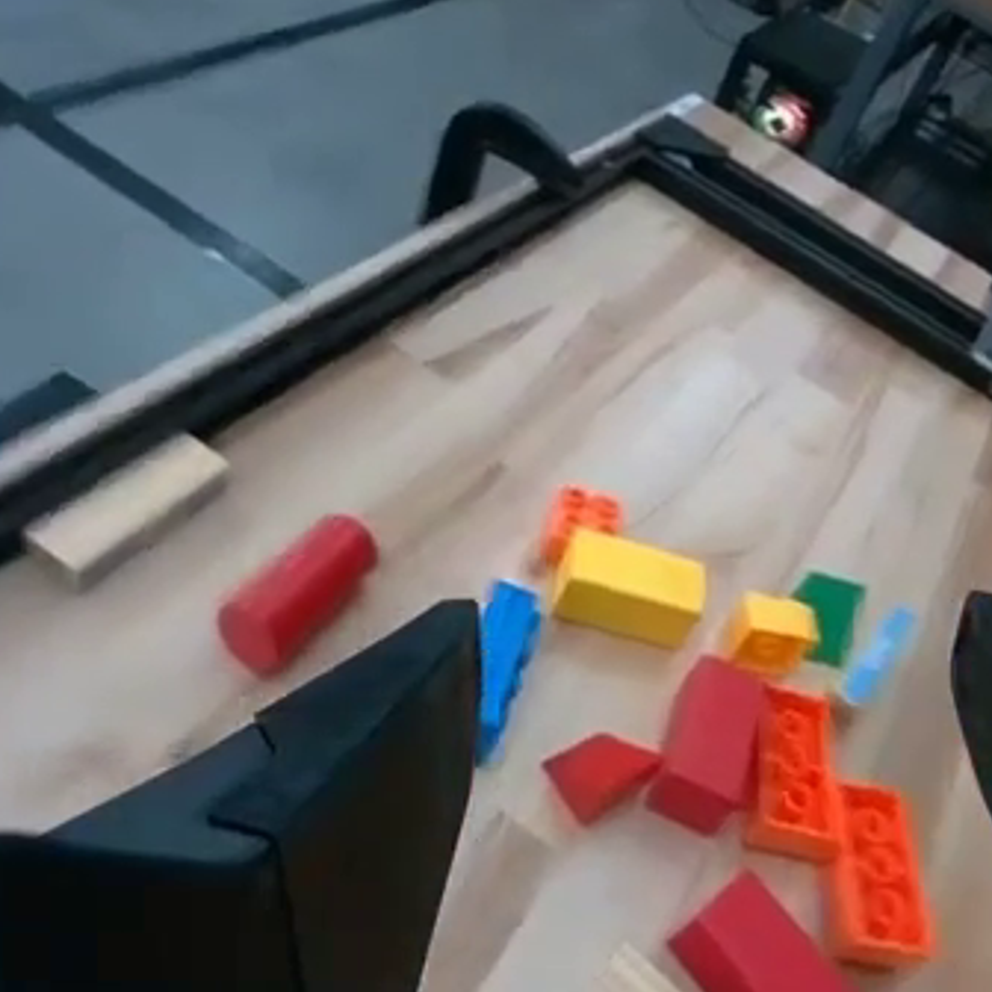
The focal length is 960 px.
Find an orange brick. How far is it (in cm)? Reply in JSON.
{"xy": [798, 825], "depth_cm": 37.8}
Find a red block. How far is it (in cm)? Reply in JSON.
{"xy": [299, 591], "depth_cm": 35.4}
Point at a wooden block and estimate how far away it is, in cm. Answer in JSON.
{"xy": [155, 491], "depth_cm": 37.5}
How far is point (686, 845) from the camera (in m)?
0.37
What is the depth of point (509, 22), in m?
3.09
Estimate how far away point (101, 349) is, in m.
1.58
